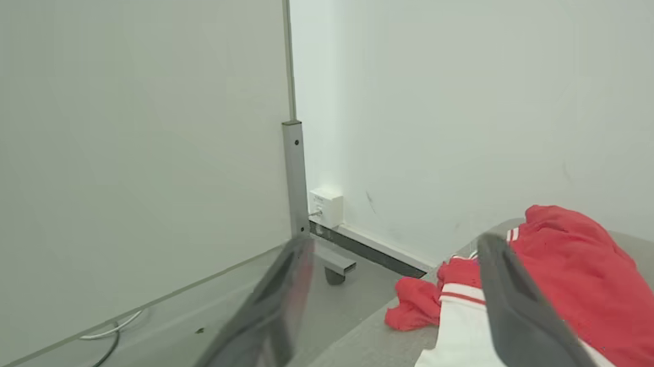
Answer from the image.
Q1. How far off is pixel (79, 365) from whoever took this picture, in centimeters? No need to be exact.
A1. Looks like 84cm.

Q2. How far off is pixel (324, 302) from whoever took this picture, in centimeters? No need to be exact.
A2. Looks like 92cm.

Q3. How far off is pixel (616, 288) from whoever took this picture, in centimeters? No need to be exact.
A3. Looks like 28cm.

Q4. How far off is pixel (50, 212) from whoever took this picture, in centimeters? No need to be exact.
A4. Looks like 66cm.

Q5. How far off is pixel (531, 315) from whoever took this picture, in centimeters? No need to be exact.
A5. Looks like 7cm.

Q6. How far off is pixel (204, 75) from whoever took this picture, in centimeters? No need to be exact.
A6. Looks like 78cm.

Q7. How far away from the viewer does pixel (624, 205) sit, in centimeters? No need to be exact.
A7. Estimated at 59cm.

